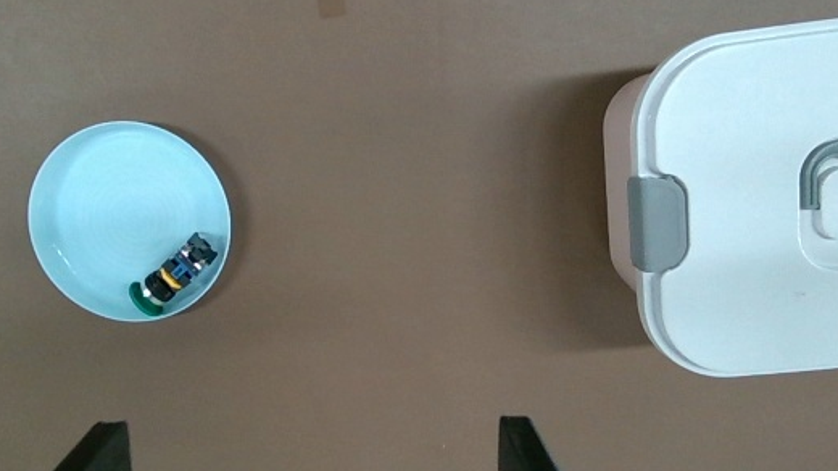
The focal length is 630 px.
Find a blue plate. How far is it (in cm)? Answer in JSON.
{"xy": [121, 194], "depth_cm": 57.3}
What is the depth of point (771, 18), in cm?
53.9
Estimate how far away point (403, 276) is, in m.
0.581
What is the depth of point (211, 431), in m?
0.610
